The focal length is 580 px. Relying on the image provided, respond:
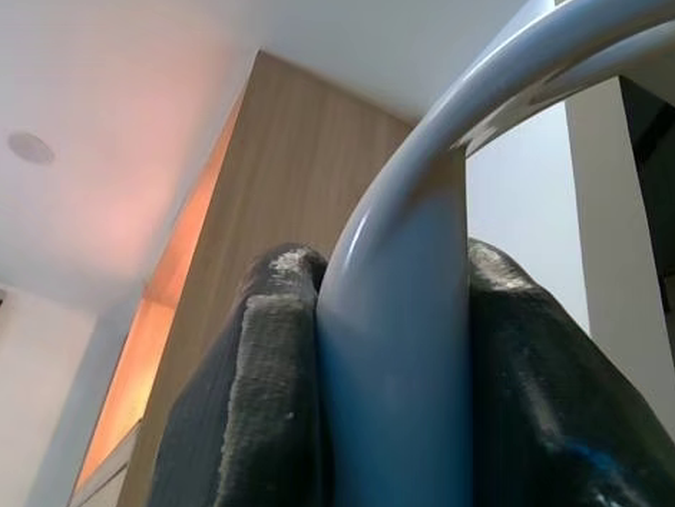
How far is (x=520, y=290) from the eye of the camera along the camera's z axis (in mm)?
73

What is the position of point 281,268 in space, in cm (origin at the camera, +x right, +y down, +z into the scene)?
(-0.8, 0.2, 8.0)

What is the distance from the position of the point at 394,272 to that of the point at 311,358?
1.4 cm

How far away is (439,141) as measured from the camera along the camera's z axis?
6.6cm

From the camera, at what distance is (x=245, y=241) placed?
0.963m

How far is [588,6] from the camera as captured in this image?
0.064 meters

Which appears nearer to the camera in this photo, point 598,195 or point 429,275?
point 429,275

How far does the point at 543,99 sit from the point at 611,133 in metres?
0.958

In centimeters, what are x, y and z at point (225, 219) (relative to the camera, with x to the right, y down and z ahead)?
(-18.8, -5.6, 96.0)

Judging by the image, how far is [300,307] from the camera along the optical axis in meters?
0.071

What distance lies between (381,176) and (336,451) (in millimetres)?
33

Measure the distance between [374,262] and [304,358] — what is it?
1.4cm

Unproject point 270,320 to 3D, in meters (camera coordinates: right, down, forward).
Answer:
(-0.008, 0.008, 0.068)

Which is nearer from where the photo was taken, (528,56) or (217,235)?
(528,56)

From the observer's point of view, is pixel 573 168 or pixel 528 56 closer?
pixel 528 56

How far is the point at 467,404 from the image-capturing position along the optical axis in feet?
0.231

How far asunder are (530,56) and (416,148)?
0.015 m

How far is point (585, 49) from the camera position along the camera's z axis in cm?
6.3

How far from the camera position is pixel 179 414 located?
60mm

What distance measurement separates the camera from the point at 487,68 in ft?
0.211
